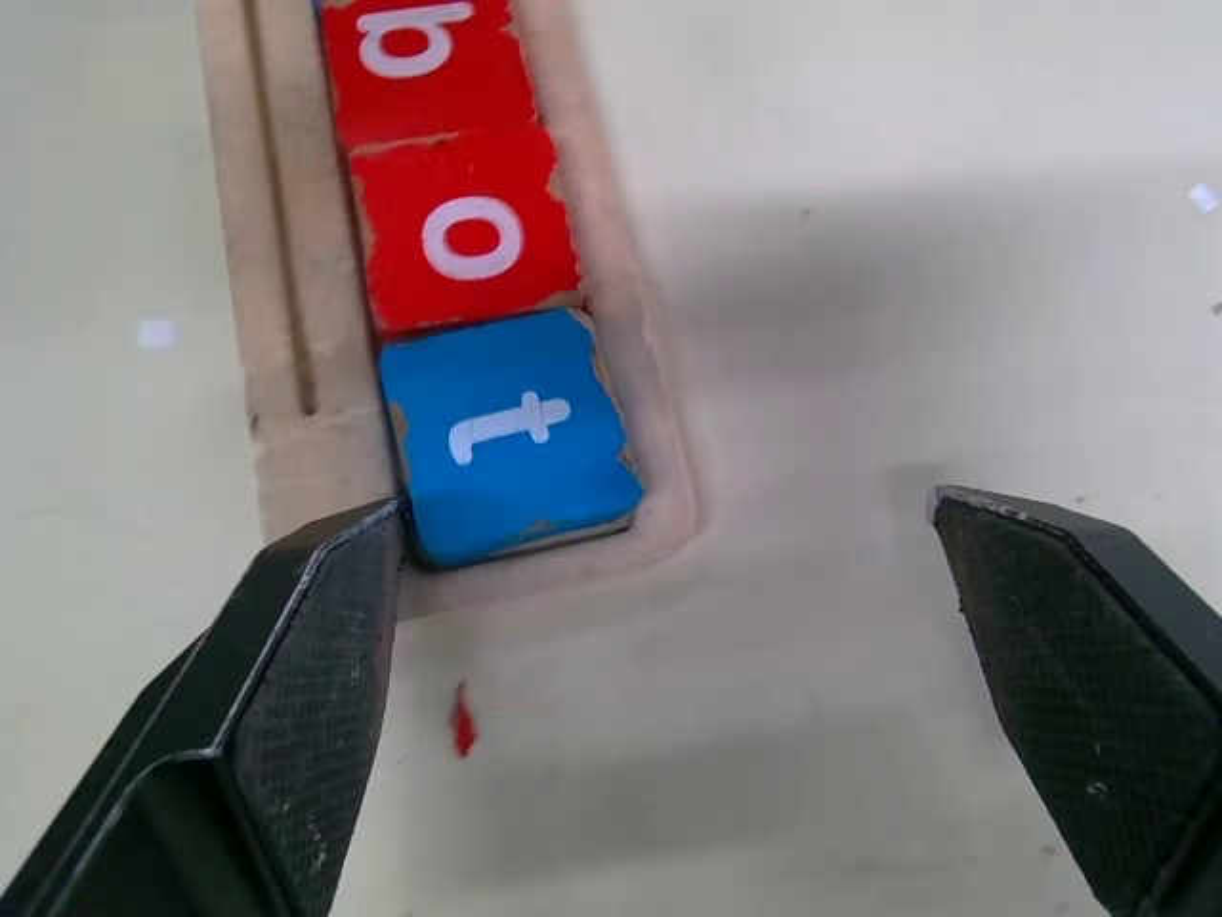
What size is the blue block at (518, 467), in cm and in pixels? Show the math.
Actual span ≈ 3.2 cm
Edge pixels: (485, 325), (537, 546)
Apparent span = √((537 - 485)² + (546 - 325)²) = 227 px
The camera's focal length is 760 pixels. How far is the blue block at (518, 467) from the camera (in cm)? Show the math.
Distance = focal length × actual span / apparent span = 760 × 3.2 / 227 = 10.7 cm
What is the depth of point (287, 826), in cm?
6.3
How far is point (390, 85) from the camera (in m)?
0.116
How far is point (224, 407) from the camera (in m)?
0.110
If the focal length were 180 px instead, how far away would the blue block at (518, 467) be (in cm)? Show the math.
Distance = focal length × actual span / apparent span = 180 × 3.2 / 227 = 2.5 cm
